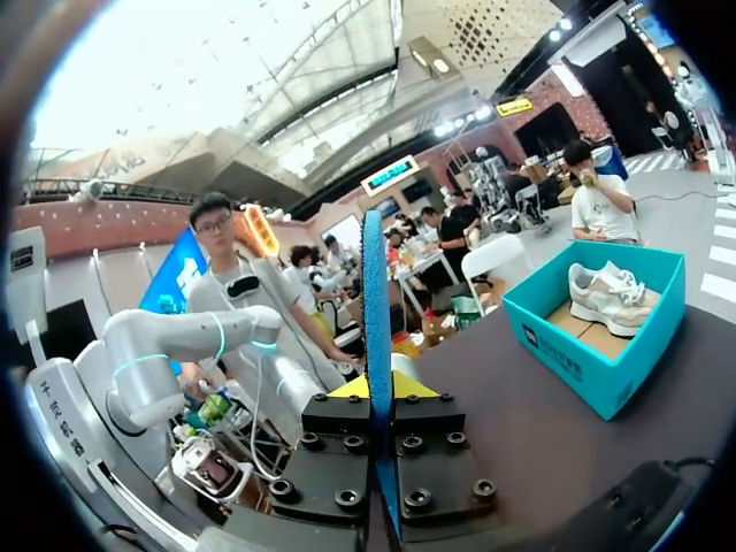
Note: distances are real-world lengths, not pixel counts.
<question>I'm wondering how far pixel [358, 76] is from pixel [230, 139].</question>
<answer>335.9 centimeters.</answer>
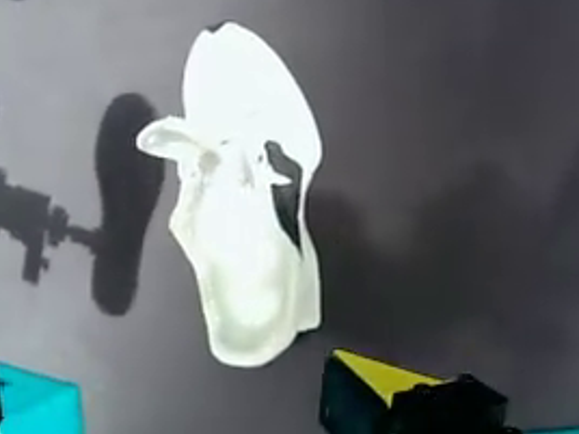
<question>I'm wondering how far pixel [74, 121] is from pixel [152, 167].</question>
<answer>11.7 centimeters.</answer>
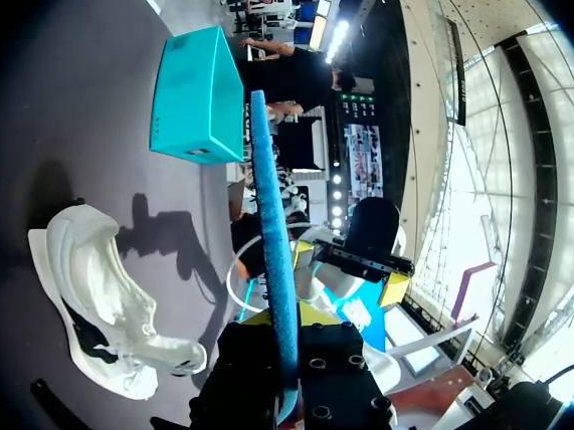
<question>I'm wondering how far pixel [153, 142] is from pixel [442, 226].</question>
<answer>611.8 centimeters.</answer>
